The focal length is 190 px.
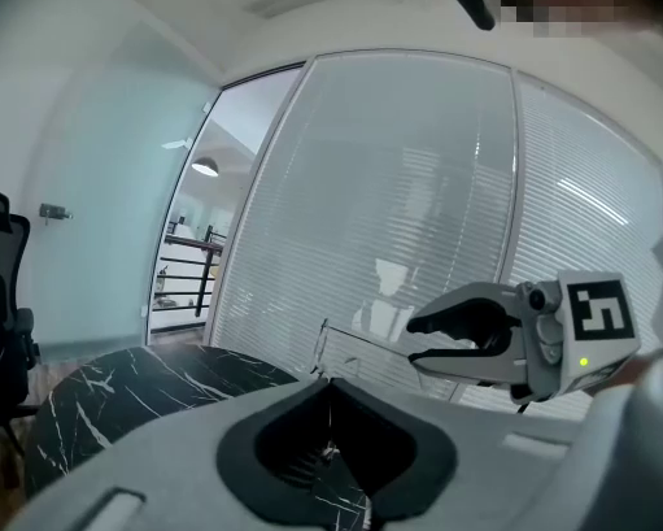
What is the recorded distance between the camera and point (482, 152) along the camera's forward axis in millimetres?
601

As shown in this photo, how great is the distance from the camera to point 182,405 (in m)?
0.356

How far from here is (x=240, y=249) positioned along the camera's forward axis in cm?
89.1

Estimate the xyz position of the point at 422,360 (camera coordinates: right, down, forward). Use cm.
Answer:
(7.8, 8.0, 14.7)

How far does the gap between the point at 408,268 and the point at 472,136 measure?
0.606 meters

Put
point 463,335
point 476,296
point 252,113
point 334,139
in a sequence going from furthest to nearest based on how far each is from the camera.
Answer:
point 252,113
point 334,139
point 463,335
point 476,296

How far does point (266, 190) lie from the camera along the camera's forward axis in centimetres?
88.5

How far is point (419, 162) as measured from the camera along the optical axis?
67.7 centimetres

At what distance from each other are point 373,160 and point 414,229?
0.327m

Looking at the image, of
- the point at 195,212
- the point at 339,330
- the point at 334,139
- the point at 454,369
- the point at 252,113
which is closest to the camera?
the point at 454,369

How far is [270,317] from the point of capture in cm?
79.4

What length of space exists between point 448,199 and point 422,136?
29.0 centimetres

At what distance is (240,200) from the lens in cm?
91.2

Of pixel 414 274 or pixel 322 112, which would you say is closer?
pixel 414 274

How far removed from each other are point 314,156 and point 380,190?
1.137ft

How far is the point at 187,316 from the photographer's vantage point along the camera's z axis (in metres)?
1.934

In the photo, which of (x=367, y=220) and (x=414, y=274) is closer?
(x=414, y=274)

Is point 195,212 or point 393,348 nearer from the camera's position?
point 393,348

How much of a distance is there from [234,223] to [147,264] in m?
1.032

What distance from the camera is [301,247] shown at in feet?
2.581

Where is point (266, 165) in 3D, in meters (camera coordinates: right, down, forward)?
(-0.319, -0.503, 0.910)

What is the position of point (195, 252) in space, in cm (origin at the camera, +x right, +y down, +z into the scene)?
(-149.1, -17.0, 190.7)

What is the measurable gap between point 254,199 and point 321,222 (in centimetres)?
38.4
